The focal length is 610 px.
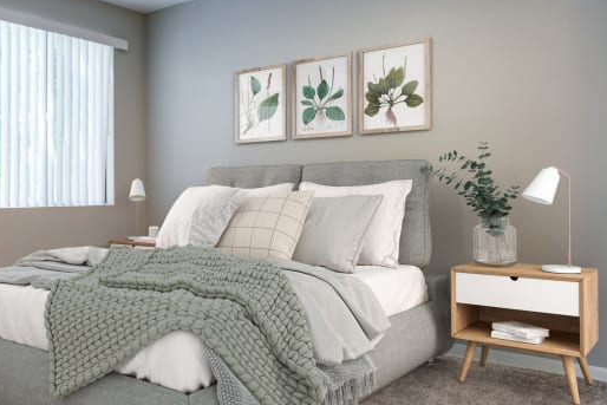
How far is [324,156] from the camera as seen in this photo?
429 centimetres

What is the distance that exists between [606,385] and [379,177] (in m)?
1.56

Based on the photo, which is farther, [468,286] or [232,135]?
[232,135]

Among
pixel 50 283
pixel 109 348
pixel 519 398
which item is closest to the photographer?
pixel 109 348

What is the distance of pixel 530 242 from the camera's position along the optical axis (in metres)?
3.55

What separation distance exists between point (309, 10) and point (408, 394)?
8.71 feet

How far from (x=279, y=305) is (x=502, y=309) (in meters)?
1.77

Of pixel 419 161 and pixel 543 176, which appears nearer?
pixel 543 176

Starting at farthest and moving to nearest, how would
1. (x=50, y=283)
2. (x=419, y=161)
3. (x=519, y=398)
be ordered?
(x=419, y=161), (x=519, y=398), (x=50, y=283)

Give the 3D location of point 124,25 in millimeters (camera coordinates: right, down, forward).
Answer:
(-1539, -1523, 5073)

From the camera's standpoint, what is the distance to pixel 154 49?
5211 mm

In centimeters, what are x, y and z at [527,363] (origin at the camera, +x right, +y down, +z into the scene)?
(121, 88, 355)

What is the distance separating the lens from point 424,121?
3878 millimetres

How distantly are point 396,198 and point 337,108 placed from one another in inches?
39.1

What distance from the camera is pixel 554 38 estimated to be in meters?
3.49

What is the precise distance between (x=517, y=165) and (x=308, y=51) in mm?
1616

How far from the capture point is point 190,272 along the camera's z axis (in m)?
2.38

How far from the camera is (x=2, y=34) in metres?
4.11

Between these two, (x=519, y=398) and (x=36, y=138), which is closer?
(x=519, y=398)

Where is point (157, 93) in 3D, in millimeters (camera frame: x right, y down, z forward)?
(-1272, -945, 5175)

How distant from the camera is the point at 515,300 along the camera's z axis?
9.97ft

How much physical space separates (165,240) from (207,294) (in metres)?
1.42

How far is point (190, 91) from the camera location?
4.96m
